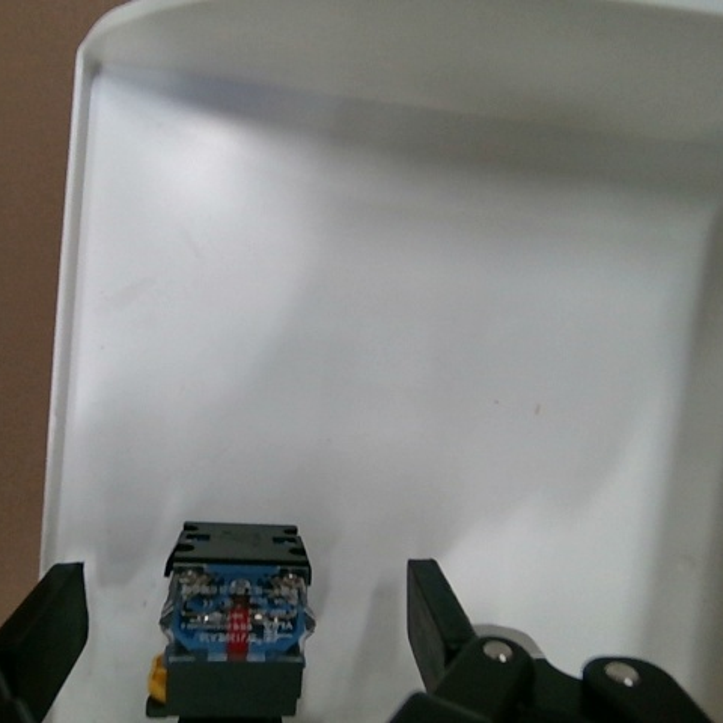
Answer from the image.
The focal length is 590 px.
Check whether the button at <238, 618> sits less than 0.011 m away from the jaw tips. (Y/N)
N.
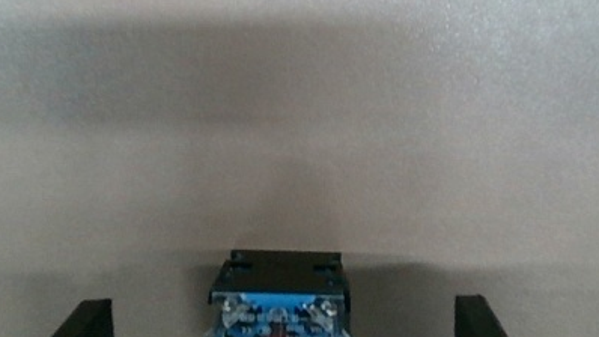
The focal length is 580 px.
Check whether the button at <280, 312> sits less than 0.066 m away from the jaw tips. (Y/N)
Y.
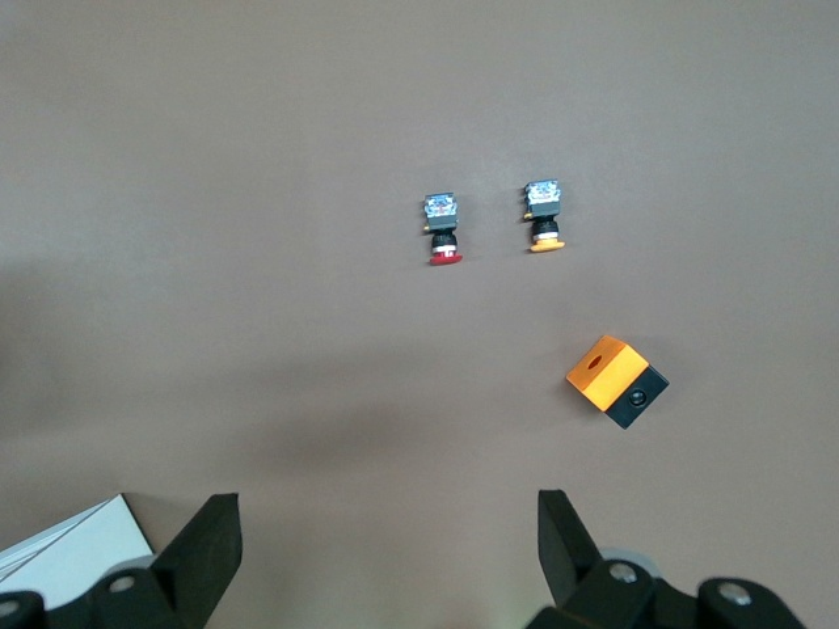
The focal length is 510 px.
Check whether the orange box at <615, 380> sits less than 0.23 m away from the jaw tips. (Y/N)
N.
